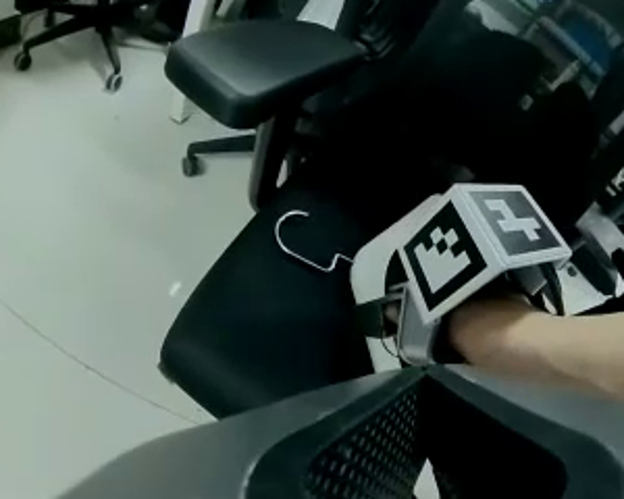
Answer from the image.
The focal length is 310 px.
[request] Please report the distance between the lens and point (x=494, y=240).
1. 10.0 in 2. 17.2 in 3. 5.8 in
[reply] 3
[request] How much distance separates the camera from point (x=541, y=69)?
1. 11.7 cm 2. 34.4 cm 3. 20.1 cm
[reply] 2
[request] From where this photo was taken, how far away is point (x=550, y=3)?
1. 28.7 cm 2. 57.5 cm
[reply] 1
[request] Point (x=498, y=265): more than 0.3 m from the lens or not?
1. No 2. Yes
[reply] 1
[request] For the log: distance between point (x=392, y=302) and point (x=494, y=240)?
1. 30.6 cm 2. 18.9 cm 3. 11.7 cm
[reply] 3
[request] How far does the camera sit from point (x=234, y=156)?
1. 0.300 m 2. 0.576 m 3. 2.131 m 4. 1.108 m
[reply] 4
